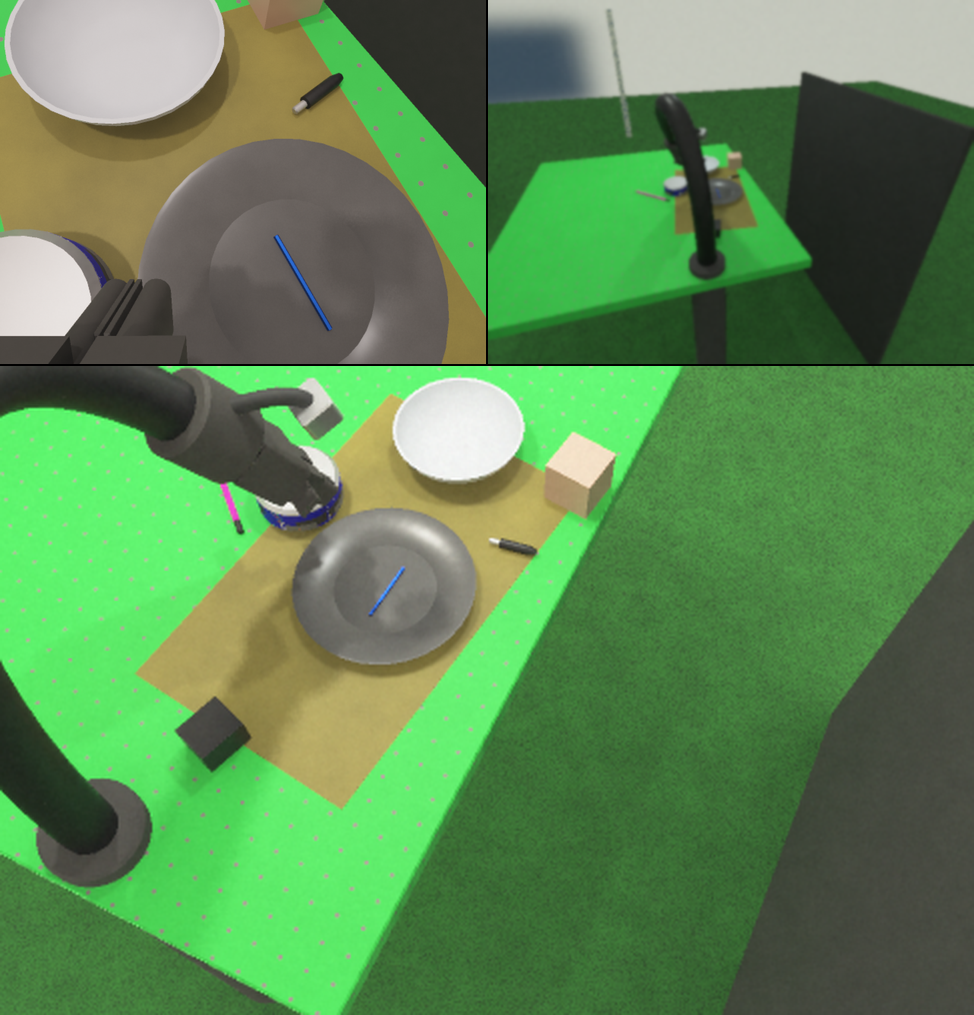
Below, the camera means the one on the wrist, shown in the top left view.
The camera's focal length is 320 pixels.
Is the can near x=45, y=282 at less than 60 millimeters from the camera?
no
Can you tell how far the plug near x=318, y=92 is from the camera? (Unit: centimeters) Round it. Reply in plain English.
The z-distance from the camera to the plug near x=318, y=92 is 22 centimeters.
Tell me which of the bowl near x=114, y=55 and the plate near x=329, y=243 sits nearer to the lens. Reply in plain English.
In this photo, of the bowl near x=114, y=55 and the plate near x=329, y=243, the one closer to the camera is the plate.
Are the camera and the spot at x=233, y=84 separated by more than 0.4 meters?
no
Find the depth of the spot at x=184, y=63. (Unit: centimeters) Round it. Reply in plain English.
The depth of the spot at x=184, y=63 is 23 centimeters.
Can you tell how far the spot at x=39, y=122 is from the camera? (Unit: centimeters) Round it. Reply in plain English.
Looking through the camera, the spot at x=39, y=122 is about 21 centimeters away.
